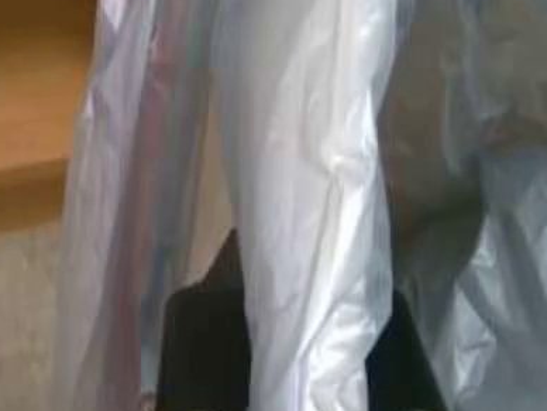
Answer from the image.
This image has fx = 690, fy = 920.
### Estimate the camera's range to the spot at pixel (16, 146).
41.6 centimeters.

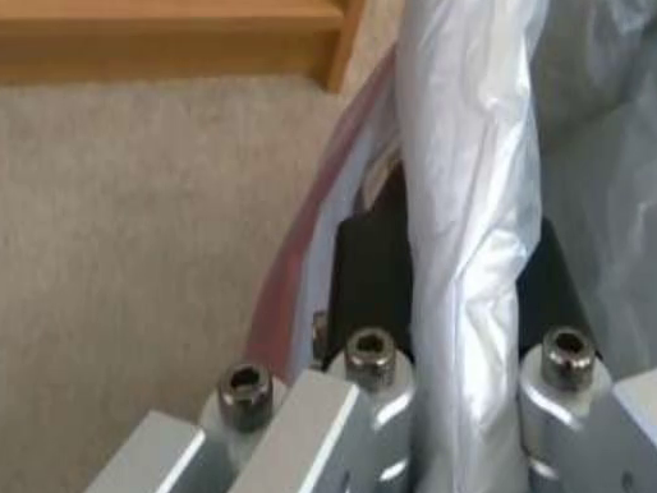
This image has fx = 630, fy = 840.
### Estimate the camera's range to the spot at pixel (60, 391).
39.2 centimeters.

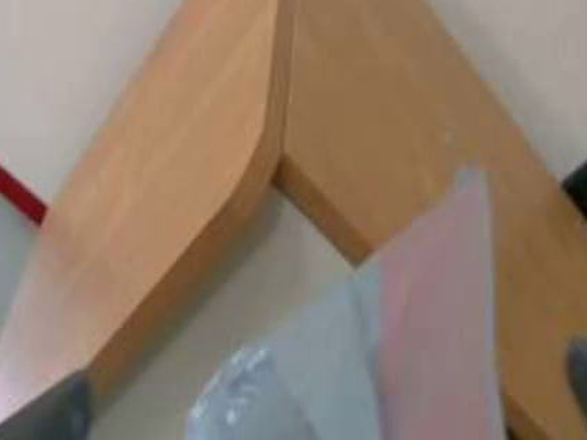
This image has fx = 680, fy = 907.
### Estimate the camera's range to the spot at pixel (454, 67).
60.0 centimeters.

